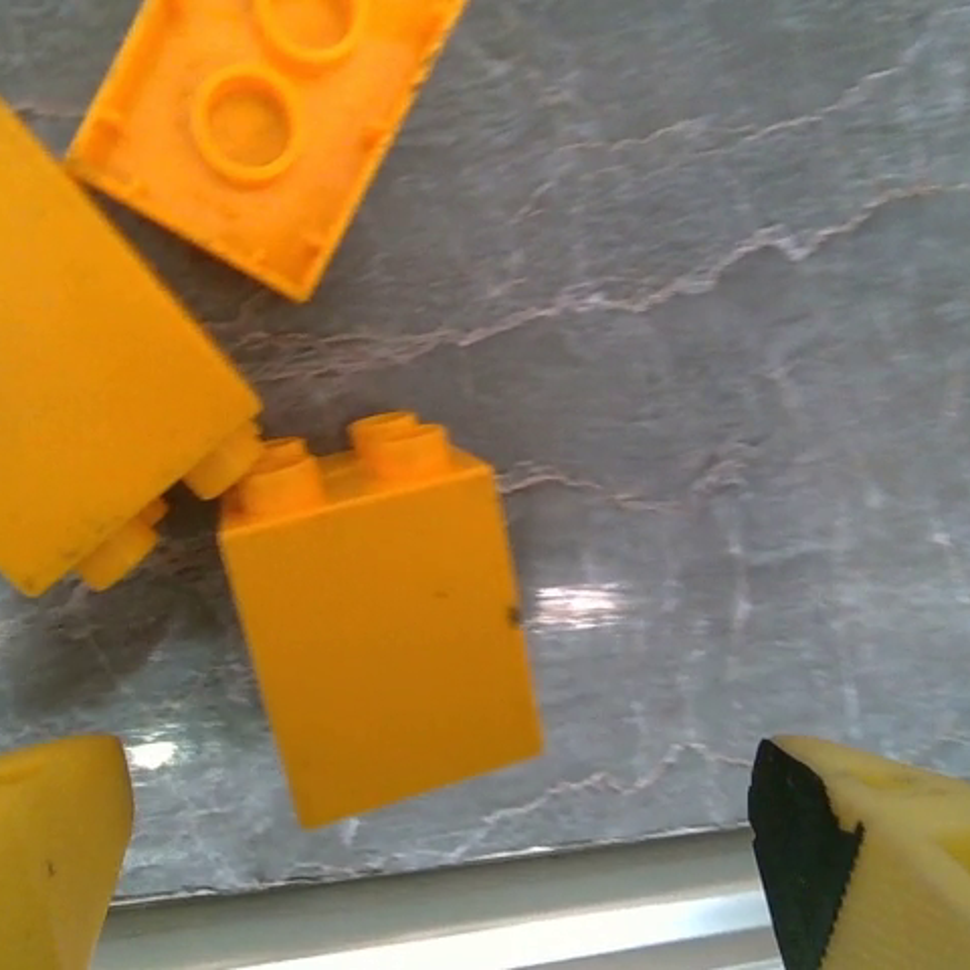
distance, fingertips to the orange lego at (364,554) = 28 mm
